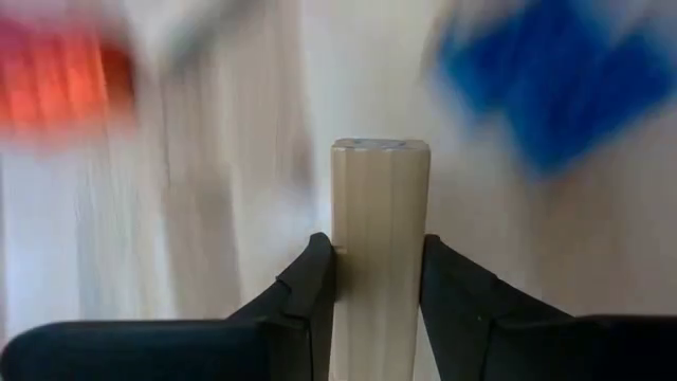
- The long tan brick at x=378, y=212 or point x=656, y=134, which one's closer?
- The long tan brick at x=378, y=212.
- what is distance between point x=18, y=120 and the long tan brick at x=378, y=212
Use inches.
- Approx. 7.2 inches.
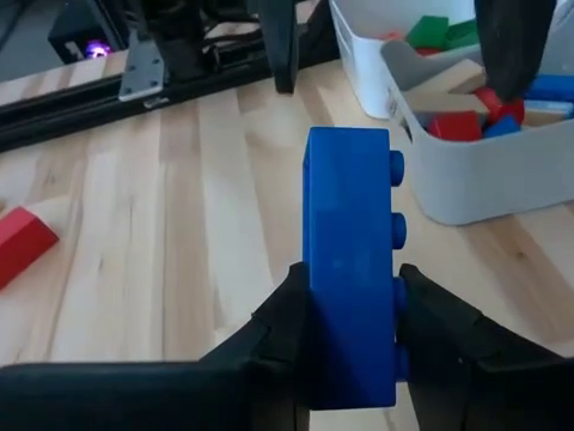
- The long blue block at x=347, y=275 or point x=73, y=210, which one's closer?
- The long blue block at x=347, y=275.
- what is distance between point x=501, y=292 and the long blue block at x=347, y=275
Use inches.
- Approx. 7.4 inches.
